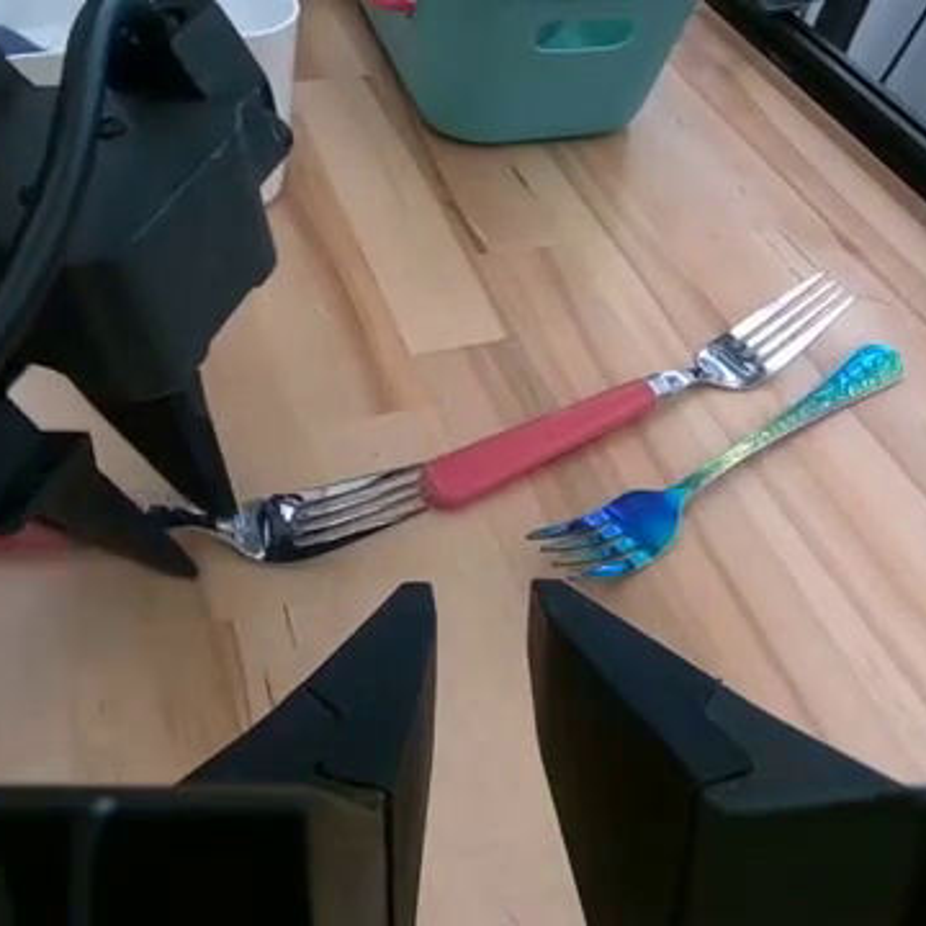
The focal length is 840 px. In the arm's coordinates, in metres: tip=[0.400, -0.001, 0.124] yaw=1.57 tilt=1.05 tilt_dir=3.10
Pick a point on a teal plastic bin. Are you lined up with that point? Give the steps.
Teal plastic bin: at (523, 68)
Where the gripper would land if it went straight down: (411, 873)
Offset right in the picture ≈ 0.045 m
Offset up in the picture ≈ 0.325 m
Picture right, in the arm's axes = (cos(yaw), sin(yaw)) = (cos(1.57), sin(1.57)) = (0.001, 1.000)
Picture up, in the arm's axes = (-sin(yaw), cos(yaw)) = (-1.000, 0.001)
Move = offset right · picture right + offset up · picture up = 0.045 · (0.001, 1.000) + 0.325 · (-1.000, 0.001) = (-0.325, 0.045) m
New position = tip + move = (0.400, -0.001) + (-0.325, 0.045) = (0.075, 0.044) m
Length of the move = √((-0.325)² + 0.045²) = 0.328 m
Lined up (within 0.02 m)? 0.328 ≥ 0.02, so no
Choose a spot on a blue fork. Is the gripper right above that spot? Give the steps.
Blue fork: at (608, 541)
Where the gripper would land if it went straight down: (411, 873)
Offset right in the picture ≈ 0.064 m
Offset up in the picture ≈ 0.101 m
Picture right, in the arm's axes = (cos(yaw), sin(yaw)) = (cos(1.57), sin(1.57)) = (0.001, 1.000)
Picture up, in the arm's axes = (-sin(yaw), cos(yaw)) = (-1.000, 0.001)
Move = offset right · picture right + offset up · picture up = 0.064 · (0.001, 1.000) + 0.101 · (-1.000, 0.001) = (-0.101, 0.064) m
New position = tip + move = (0.400, -0.001) + (-0.101, 0.064) = (0.299, 0.063) m
Length of the move = √((-0.101)² + 0.064²) = 0.120 m
Lined up (within 0.02 m)? 0.120 ≥ 0.02, so no
